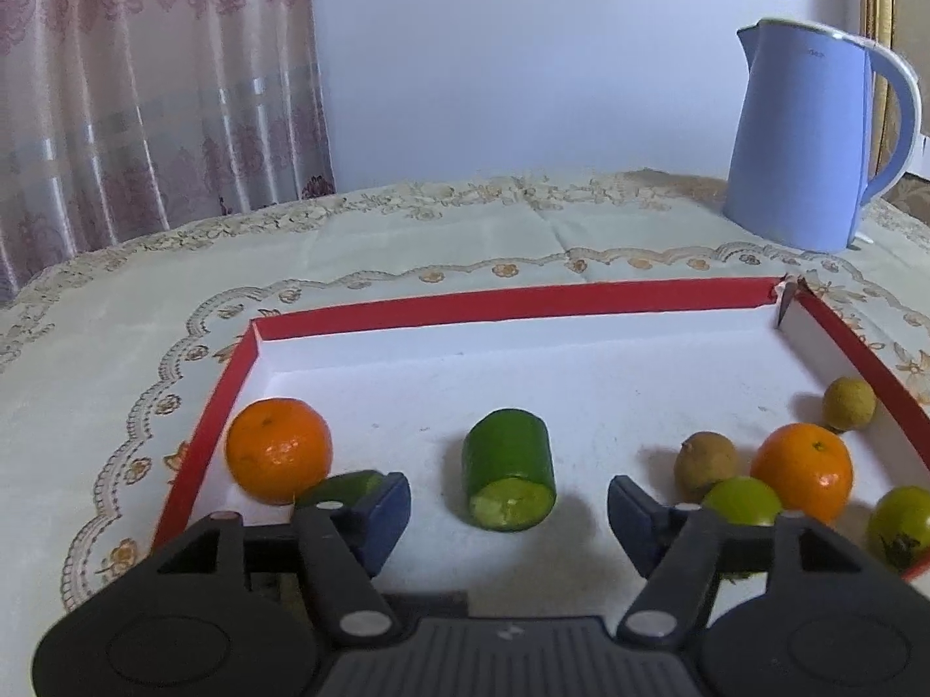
With x increasing rightward in the image, would sorting the list [the tangerine at 278,442, the cut green fruit at 506,454] by descending x leave it unchanged?
Answer:
No
If the photo were flipped vertically, which side would the tangerine at 278,442 be on, right or left?
Answer:
Left
If the photo were rotated 180 degrees, would the cut green fruit at 506,454 be to the right or left of the blue kettle at 800,185?
Answer:
Right
Is it false that the cut green fruit at 506,454 is closer to the camera than the blue kettle at 800,185?
Answer:
No
With fake shallow focus locked on the nearest part of the scene, which of the blue kettle at 800,185 or the tangerine at 278,442 would look softer?
Answer:
The blue kettle
From the camera's own point of view, is the blue kettle at 800,185 toward its right or left?
Answer:
Right
